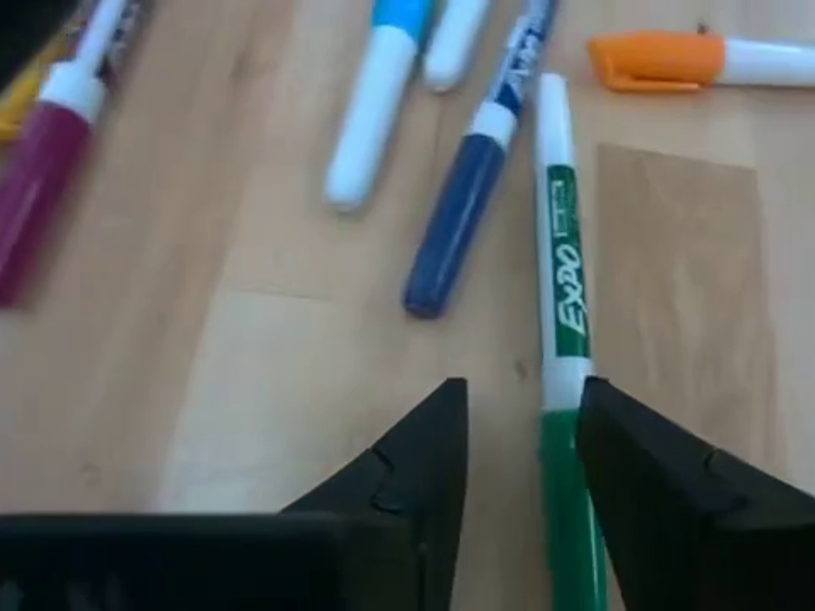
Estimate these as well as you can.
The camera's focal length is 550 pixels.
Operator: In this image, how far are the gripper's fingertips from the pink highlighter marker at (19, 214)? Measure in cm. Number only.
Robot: 11.3
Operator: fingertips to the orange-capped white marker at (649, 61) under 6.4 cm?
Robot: no
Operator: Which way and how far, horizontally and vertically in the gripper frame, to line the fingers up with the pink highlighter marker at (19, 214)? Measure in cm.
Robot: left: 10.6 / up: 3.5
